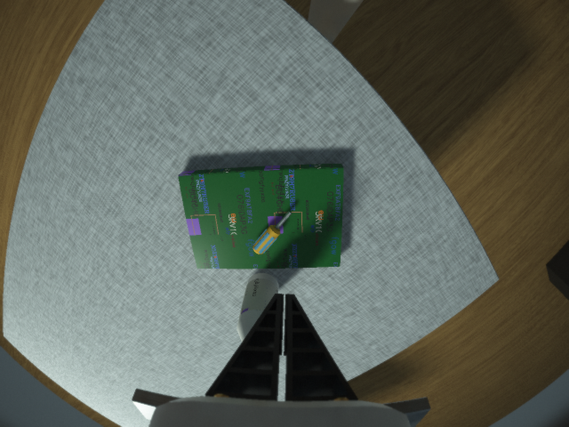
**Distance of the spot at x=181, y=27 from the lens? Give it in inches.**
Approx. 12.1 in.

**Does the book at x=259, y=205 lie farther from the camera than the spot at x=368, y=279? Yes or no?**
No.

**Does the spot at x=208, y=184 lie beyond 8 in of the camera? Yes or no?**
Yes.

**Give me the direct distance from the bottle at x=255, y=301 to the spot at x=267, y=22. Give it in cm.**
Approx. 38.2 cm.

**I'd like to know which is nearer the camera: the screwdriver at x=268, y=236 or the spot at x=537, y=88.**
The screwdriver at x=268, y=236.

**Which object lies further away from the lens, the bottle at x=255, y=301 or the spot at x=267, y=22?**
The bottle at x=255, y=301.

